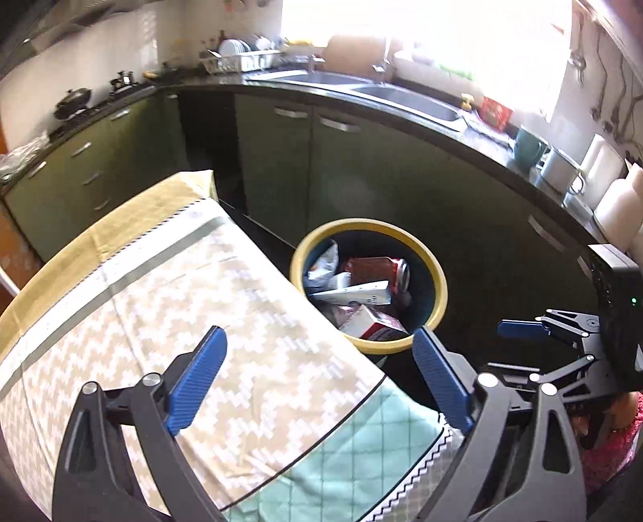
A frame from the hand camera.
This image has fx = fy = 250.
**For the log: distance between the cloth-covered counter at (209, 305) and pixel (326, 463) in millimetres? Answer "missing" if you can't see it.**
193 mm

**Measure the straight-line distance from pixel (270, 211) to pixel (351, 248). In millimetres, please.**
750 mm

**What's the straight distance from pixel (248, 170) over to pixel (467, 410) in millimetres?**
1103 mm

